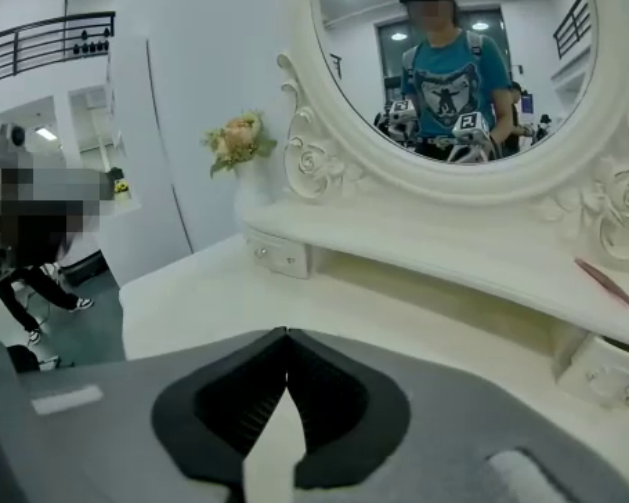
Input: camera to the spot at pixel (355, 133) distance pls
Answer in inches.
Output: Approx. 12.2 inches
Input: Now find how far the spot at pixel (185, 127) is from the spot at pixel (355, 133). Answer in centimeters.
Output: Approx. 87.7 centimeters
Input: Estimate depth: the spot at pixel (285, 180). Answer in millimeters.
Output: Approx. 499 millimeters
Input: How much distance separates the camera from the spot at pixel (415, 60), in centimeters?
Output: Approx. 23.4 centimeters
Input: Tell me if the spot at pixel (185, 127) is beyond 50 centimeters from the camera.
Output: Yes
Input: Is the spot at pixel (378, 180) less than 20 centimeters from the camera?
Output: No
